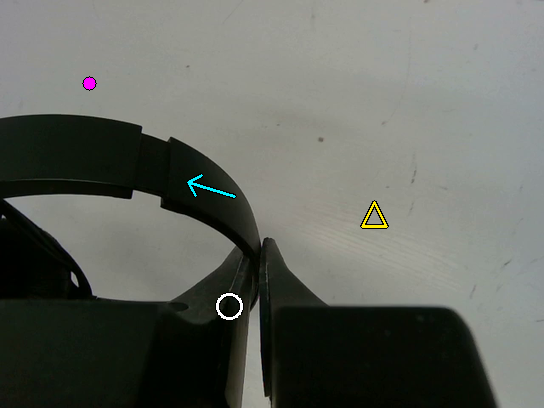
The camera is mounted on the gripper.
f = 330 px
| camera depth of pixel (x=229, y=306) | 8 cm. |
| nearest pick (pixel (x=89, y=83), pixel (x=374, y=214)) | Pixel (x=374, y=214). |
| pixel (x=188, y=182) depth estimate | 9 cm. |
